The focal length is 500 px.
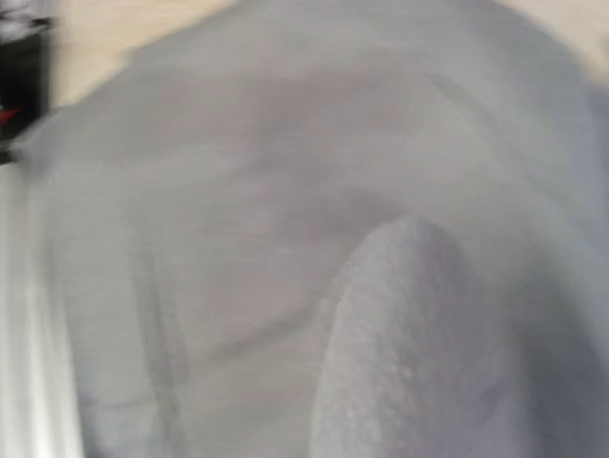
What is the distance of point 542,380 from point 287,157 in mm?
220

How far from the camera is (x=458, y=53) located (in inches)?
14.16

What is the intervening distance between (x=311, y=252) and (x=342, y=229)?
0.97 inches

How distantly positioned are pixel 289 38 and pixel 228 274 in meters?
0.217

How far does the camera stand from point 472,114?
33.1cm

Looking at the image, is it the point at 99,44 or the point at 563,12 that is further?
the point at 99,44

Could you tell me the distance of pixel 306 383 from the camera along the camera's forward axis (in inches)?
10.76

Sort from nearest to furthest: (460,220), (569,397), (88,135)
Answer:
(569,397) → (460,220) → (88,135)

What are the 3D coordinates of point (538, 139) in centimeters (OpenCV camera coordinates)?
(15.6, -5.9, 31.0)

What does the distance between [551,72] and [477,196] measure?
0.396ft

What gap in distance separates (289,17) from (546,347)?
1.122 ft

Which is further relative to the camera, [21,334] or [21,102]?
[21,102]

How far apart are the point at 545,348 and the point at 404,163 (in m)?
0.147

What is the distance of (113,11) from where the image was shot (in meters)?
0.514

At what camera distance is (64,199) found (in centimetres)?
39.4

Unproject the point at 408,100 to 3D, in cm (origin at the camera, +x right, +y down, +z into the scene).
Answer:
(7.5, -9.3, 35.0)

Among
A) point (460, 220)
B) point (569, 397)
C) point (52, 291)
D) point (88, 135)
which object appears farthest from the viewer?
point (88, 135)

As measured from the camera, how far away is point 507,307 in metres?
0.266

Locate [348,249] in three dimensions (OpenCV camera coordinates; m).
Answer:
(0.027, 0.013, 0.306)

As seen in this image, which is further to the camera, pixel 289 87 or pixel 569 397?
pixel 289 87

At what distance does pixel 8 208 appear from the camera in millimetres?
410

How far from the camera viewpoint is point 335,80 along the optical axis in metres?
0.376

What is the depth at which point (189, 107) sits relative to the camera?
40.3cm
